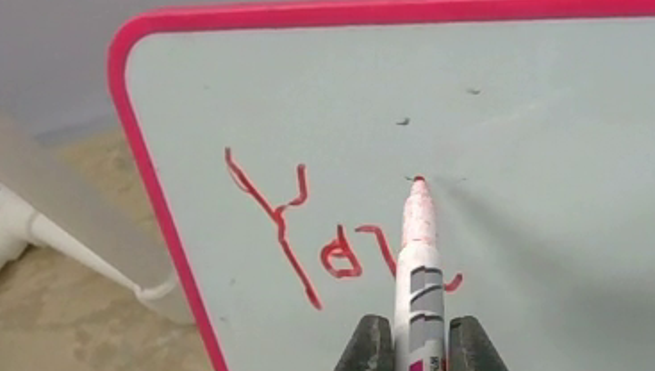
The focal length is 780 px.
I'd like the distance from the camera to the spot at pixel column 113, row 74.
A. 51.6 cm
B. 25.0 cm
B
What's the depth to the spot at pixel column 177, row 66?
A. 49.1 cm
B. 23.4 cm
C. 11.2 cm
B
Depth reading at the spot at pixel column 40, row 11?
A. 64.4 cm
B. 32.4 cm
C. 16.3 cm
A
